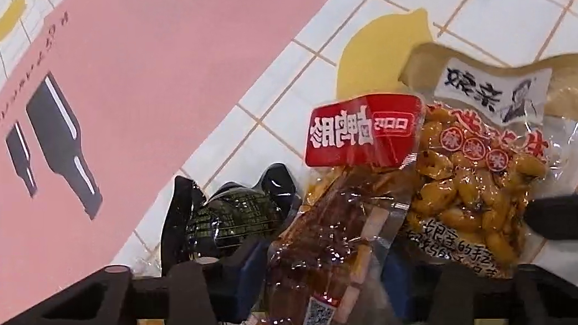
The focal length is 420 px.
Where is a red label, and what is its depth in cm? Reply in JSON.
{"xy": [373, 127], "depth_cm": 14.8}
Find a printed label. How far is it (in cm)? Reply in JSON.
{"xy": [508, 100], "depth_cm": 15.7}
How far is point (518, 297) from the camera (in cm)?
8.1
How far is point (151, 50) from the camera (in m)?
0.27
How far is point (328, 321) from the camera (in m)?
0.14
